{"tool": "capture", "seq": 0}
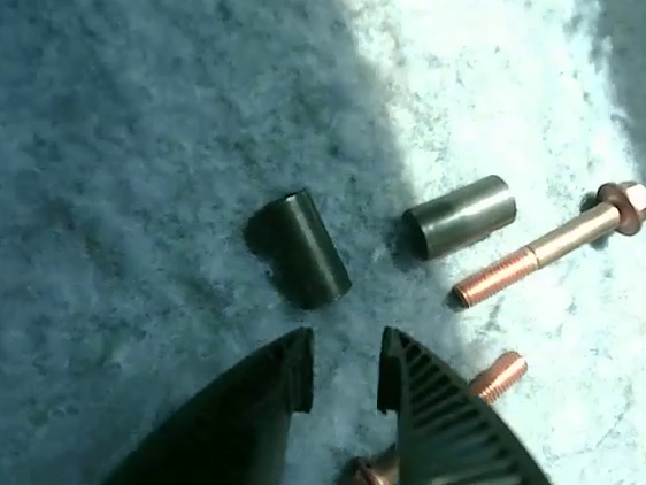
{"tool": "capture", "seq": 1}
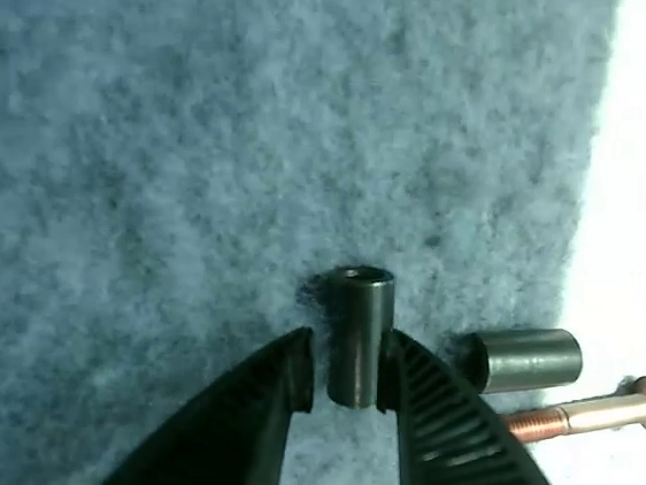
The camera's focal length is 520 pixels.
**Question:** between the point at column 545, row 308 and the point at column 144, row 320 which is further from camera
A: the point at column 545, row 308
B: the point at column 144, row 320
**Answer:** A

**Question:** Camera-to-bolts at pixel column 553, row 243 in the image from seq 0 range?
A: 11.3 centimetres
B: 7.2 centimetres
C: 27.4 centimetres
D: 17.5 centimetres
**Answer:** D

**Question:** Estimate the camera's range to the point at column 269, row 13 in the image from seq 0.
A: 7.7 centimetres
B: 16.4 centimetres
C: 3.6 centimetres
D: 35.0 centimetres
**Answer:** B

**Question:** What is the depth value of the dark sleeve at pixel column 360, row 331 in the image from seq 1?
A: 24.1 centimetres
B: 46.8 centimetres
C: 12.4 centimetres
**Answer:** C

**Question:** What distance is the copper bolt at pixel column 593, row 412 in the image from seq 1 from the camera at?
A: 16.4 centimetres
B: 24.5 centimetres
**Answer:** A

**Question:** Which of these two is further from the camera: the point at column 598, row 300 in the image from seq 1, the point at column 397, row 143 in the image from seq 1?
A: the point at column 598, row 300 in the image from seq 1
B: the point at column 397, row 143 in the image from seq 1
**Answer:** A

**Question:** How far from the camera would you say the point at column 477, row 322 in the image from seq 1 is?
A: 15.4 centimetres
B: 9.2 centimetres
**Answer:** A

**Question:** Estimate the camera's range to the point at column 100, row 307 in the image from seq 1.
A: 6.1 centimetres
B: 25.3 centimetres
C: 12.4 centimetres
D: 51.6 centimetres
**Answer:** C

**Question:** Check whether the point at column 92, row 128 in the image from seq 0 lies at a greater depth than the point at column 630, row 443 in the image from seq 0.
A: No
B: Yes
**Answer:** A

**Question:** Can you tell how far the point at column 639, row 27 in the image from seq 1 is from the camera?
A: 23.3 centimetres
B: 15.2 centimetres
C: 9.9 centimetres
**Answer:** B

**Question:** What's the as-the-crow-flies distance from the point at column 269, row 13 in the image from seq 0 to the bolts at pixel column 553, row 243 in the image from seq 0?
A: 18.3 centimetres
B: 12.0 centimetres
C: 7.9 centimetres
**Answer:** B

